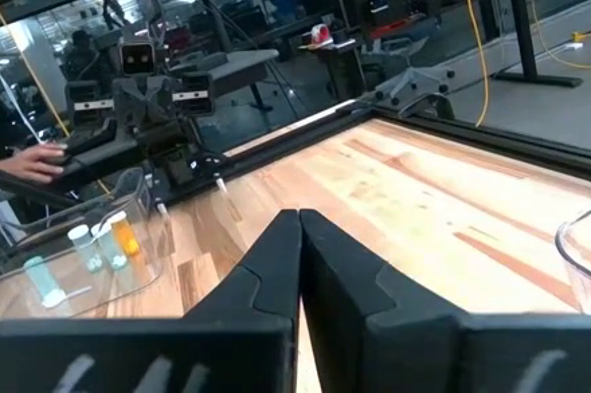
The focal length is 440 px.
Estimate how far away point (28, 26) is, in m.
3.49
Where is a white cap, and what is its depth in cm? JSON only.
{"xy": [78, 232], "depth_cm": 62.1}
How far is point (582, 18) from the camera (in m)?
4.02
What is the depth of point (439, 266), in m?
0.38
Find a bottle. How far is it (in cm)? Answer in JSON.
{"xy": [122, 230], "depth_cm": 60.3}
